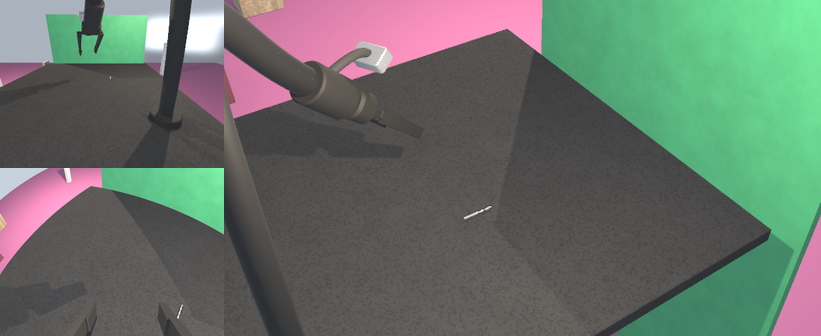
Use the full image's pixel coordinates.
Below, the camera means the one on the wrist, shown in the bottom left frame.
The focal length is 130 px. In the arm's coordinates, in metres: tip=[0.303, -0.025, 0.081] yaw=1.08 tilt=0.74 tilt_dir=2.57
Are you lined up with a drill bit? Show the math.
Drill bit: at (179, 311)
Where the gripper would land if lowered vertically: (122, 325)
Offset right in the picture: about 0.131 m
Offset up in the picture: about 0.025 m
Picture right, in the arm's axes = (cos(yaw), sin(yaw)) = (cos(1.08), sin(1.08)) = (0.471, 0.882)
Picture up, in the arm's axes = (-sin(yaw), cos(yaw)) = (-0.882, 0.471)
Move = offset right * picture right + offset up * picture up = 0.131 * (0.471, 0.882) + 0.025 * (-0.882, 0.471) = (0.040, 0.127) m
Goal = tip + move = (0.303, -0.025) + (0.040, 0.127) = (0.343, 0.102) m
Length of the move = sqrt(0.040^2 + 0.127^2) = 0.133 m
Lined up (within 0.02 m)? 0.133 >= 0.02, so no
